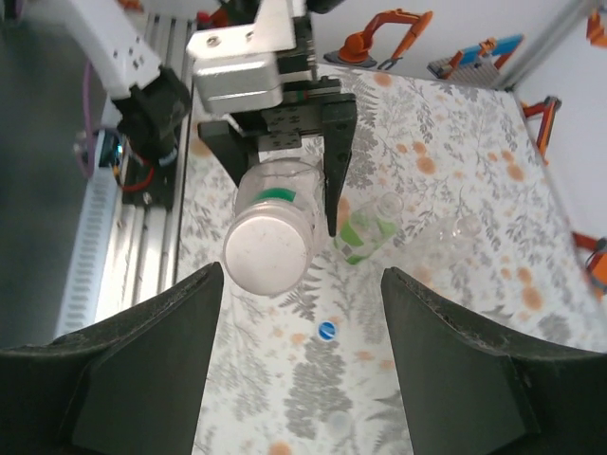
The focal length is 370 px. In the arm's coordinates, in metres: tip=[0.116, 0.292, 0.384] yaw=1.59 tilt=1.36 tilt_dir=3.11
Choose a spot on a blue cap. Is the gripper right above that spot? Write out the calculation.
Blue cap: at (327, 331)
Where the gripper would land: (290, 289)
Error right in the picture ≈ 0.120 m
Error up in the picture ≈ 0.058 m, ignoring height (the point only appears below the landing spot because of the viewpoint)
Picture right, in the arm's axes = (cos(yaw), sin(yaw)) = (cos(1.59), sin(1.59)) = (-0.019, 1.000)
Picture up, in the arm's axes = (-sin(yaw), cos(yaw)) = (-1.000, -0.019)
Move = error right × picture right + error up × picture up = 0.120 × (-0.019, 1.000) + 0.058 × (-1.000, -0.019) = (-0.060, 0.119) m
Goal = tip + move = (0.116, 0.292) + (-0.060, 0.119) = (0.056, 0.411) m
Distance to move = √((-0.060)² + 0.119²) = 0.133 m
Lined up (within 0.02 m)? 0.133 ≥ 0.02, so no
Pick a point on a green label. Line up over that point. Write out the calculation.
Green label: at (365, 233)
Where the gripper would land: (290, 289)
Error right in the picture ≈ 0.142 m
Error up in the picture ≈ 0.160 m
Picture right, in the arm's axes = (cos(yaw), sin(yaw)) = (cos(1.59), sin(1.59)) = (-0.019, 1.000)
Picture up, in the arm's axes = (-sin(yaw), cos(yaw)) = (-1.000, -0.019)
Move = error right × picture right + error up × picture up = 0.142 × (-0.019, 1.000) + 0.160 × (-1.000, -0.019) = (-0.163, 0.139) m
Goal = tip + move = (0.116, 0.292) + (-0.163, 0.139) = (-0.047, 0.431) m
Distance to move = √((-0.163)² + 0.139²) = 0.214 m
Lined up before moving (within 0.02 m)? 0.214 ≥ 0.02, so no
